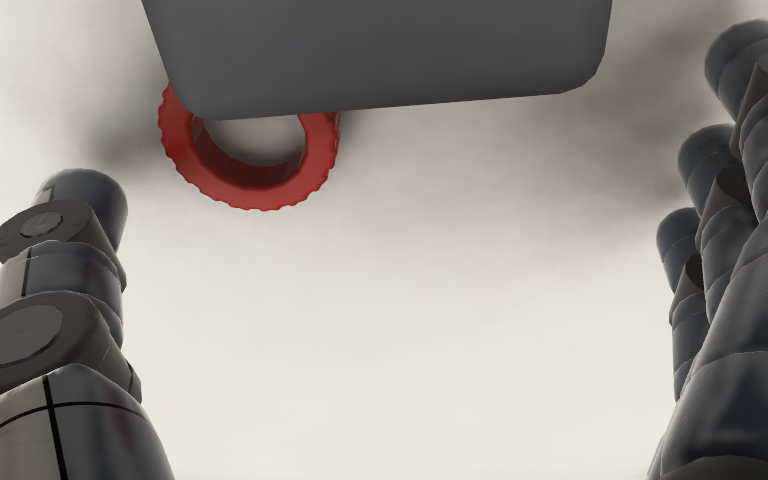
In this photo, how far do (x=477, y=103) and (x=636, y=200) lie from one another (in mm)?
55

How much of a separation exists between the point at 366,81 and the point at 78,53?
95mm

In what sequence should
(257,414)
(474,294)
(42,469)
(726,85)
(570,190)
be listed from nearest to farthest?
1. (42,469)
2. (726,85)
3. (570,190)
4. (474,294)
5. (257,414)

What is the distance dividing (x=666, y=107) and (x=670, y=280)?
0.043 m

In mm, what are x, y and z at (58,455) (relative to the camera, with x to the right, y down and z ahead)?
(-41, 27, 70)

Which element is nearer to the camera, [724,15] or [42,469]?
[42,469]

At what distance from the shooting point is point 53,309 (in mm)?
92

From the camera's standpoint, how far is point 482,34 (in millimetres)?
70

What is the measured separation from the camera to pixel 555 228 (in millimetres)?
164

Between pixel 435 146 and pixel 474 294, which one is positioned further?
pixel 474 294

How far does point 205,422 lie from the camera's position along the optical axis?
22.8 cm

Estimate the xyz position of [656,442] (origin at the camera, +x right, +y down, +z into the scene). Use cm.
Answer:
(11.3, 8.4, 23.3)

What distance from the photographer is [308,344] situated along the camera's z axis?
19.7cm

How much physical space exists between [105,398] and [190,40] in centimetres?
5.1

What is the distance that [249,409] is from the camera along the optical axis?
0.222 meters

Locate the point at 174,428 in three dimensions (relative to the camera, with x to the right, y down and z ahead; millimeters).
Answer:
(-86, 77, 231)

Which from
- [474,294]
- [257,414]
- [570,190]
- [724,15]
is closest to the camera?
[724,15]

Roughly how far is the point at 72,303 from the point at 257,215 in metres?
0.073

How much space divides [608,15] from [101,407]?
85mm

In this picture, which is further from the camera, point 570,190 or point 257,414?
point 257,414

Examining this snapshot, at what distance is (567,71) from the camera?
0.073 m

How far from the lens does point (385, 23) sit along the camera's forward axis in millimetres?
69

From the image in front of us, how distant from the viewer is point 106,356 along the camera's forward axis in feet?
0.303
